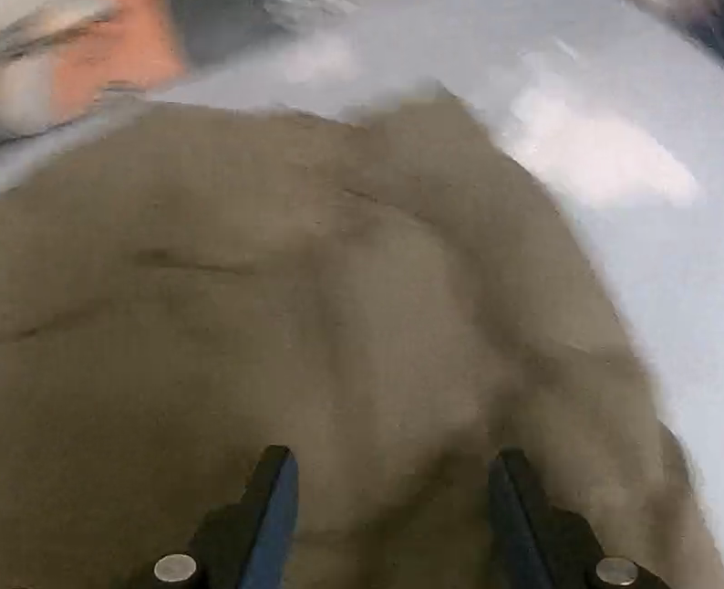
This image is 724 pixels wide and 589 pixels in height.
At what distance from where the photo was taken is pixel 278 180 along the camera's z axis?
0.20 meters

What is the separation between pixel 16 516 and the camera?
12.3 centimetres

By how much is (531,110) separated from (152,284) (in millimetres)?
303

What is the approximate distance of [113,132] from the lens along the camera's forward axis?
206mm

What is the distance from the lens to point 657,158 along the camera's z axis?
31.8 centimetres

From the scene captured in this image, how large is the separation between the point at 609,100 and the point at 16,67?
0.69 metres

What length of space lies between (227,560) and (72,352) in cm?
11.1

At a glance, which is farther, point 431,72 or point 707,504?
point 431,72

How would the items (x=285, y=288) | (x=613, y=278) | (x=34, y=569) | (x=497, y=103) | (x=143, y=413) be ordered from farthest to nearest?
(x=497, y=103), (x=613, y=278), (x=285, y=288), (x=143, y=413), (x=34, y=569)

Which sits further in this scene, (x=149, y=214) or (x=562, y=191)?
(x=562, y=191)

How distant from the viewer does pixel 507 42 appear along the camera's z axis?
0.47m

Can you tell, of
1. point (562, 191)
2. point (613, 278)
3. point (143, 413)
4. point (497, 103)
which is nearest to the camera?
point (143, 413)

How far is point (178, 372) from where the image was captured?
0.15 metres

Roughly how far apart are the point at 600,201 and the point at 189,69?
1.603ft

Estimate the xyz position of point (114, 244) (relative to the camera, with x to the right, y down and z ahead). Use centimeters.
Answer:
(-8.6, -1.8, 18.1)

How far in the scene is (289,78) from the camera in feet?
1.74

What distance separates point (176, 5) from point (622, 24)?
0.50 meters

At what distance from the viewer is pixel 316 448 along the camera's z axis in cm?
13.6

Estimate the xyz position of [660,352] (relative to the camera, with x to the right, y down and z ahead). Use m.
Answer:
(0.134, 0.025, 0.227)

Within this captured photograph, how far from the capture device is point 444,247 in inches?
7.05

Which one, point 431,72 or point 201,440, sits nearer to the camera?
point 201,440

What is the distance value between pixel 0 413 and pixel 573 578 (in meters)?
0.16

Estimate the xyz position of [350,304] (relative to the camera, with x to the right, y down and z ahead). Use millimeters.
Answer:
(-3, 3, 165)
